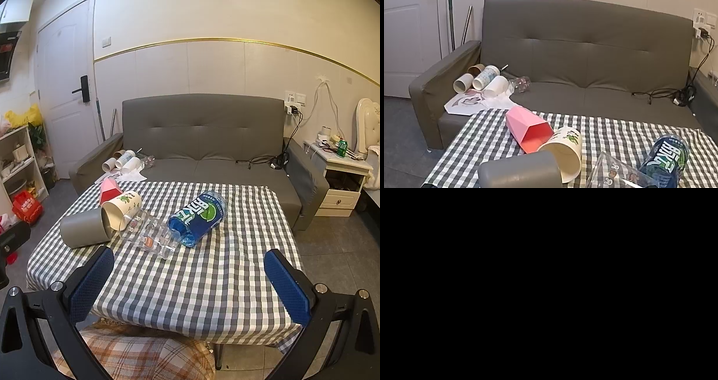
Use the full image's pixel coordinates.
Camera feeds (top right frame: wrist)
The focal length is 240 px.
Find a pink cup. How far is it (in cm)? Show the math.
Pixel: (528, 128)
Endpoints: (514, 137), (539, 116)
Span in the image = √((539 - 514)² + (137 - 116)²) = 33 px
Real span ≈ 5.7 cm
Distance from the camera = focal length · real span / span in the image = 240 · 5.7 / 33 = 41.5 cm
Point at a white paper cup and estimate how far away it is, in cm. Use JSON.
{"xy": [564, 154], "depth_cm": 35.0}
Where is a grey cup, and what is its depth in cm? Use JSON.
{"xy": [521, 181], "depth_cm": 29.3}
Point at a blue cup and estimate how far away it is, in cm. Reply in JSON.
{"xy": [666, 159], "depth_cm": 32.0}
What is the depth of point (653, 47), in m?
1.110
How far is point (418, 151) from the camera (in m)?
1.196
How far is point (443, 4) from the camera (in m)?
1.303
